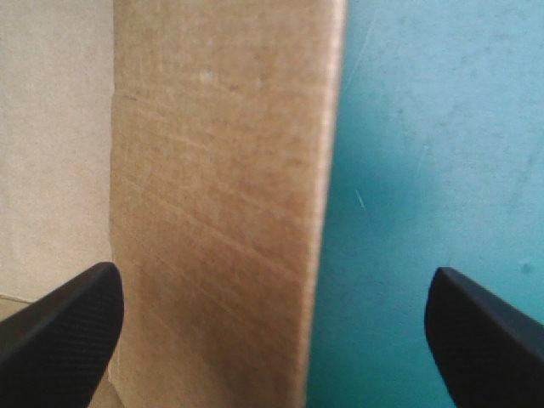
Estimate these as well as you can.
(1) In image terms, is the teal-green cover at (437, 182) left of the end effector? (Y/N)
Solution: N
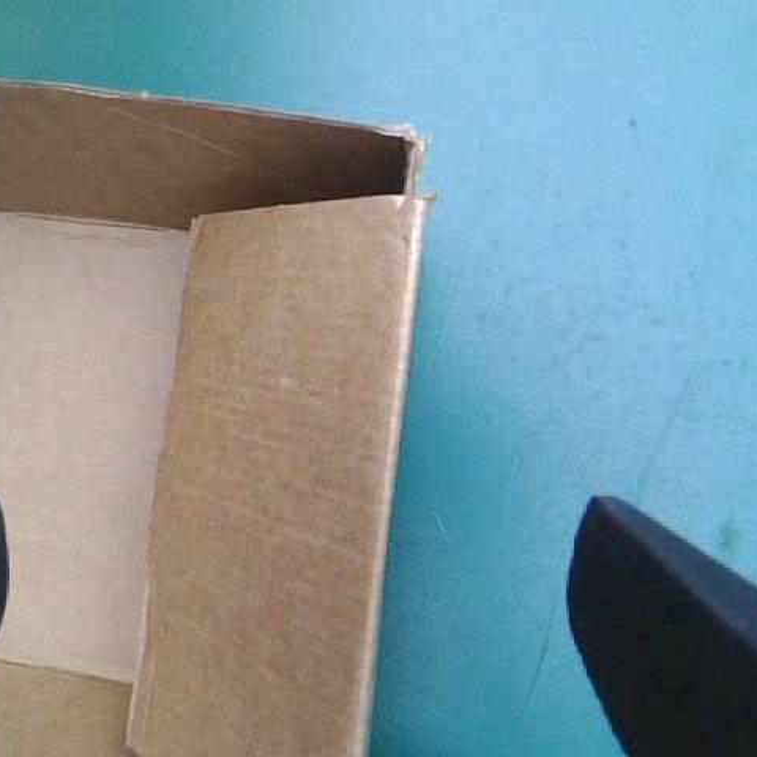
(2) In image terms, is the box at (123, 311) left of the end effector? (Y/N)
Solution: Y
